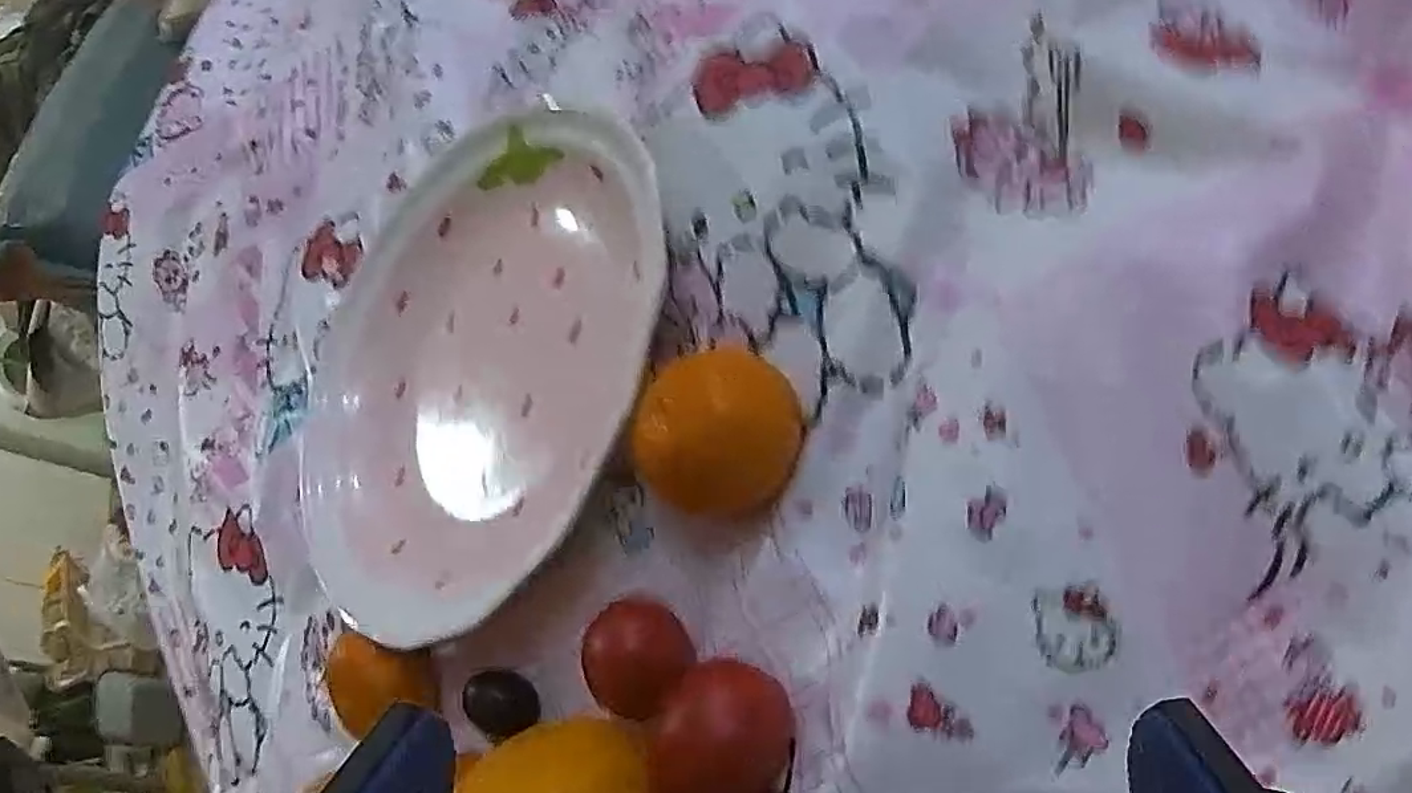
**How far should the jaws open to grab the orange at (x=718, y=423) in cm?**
Width-wise, the orange at (x=718, y=423) comes in at 4.2 centimeters.

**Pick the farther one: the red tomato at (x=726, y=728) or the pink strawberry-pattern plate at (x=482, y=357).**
Measured from the camera, the farther of the red tomato at (x=726, y=728) and the pink strawberry-pattern plate at (x=482, y=357) is the pink strawberry-pattern plate.

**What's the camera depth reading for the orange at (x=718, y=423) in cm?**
The camera sees the orange at (x=718, y=423) at a depth of 18.8 centimeters.

